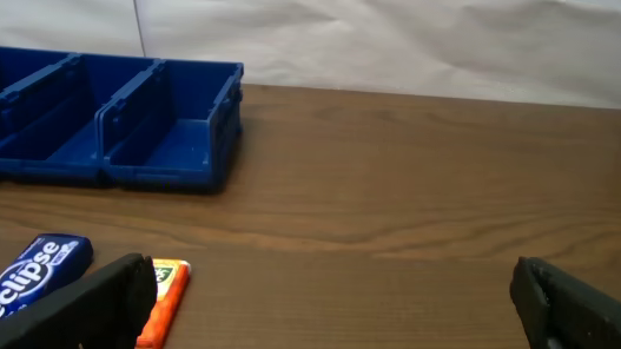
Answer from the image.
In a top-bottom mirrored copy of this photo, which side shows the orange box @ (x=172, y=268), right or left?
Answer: Left
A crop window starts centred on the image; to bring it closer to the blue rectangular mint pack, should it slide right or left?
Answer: Left
